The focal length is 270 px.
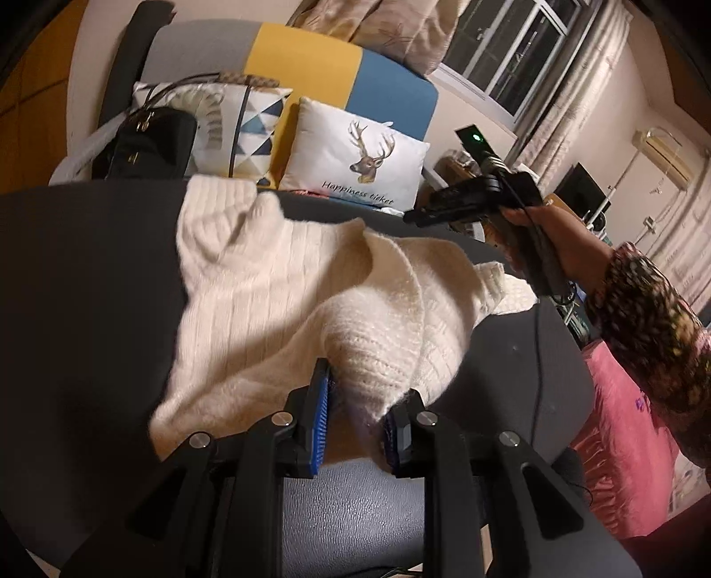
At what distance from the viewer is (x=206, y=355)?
217mm

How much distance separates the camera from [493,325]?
444 mm

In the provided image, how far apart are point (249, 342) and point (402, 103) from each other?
105.4 centimetres

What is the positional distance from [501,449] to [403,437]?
0.03 meters

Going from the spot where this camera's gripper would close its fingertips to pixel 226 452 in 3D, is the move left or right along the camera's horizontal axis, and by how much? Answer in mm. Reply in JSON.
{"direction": "left", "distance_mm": 37}

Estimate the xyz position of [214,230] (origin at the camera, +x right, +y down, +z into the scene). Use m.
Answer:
(-0.163, -0.079, 0.291)

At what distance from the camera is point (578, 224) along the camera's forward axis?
7.86 inches

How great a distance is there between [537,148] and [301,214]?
1.78 m

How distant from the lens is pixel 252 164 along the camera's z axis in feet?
2.36

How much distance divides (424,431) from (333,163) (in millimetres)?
862

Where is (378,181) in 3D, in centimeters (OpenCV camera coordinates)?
(9.6, -40.0, 88.6)

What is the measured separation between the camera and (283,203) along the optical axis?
427mm

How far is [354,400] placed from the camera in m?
0.10

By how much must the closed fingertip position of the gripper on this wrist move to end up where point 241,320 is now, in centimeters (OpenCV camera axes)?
(-10.4, -1.3, 11.6)

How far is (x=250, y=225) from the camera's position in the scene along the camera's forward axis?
28.1 centimetres

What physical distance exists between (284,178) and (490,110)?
1.39 metres

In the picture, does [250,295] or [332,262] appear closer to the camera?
[250,295]

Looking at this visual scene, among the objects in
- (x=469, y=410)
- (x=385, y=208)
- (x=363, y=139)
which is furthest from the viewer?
(x=385, y=208)

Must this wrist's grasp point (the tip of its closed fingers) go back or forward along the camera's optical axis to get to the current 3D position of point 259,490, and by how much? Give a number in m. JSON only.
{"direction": "back", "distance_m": 0.082}

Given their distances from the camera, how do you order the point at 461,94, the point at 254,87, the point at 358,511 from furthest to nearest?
1. the point at 461,94
2. the point at 254,87
3. the point at 358,511

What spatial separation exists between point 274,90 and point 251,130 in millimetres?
149

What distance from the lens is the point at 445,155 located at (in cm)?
138.7

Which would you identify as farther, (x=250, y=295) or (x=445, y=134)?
(x=445, y=134)

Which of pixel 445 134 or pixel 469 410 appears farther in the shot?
pixel 445 134

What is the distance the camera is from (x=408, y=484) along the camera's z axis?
0.22 metres

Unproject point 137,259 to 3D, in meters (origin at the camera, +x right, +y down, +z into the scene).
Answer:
(-0.252, -0.044, 0.248)

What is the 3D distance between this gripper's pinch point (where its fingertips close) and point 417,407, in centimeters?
4.9
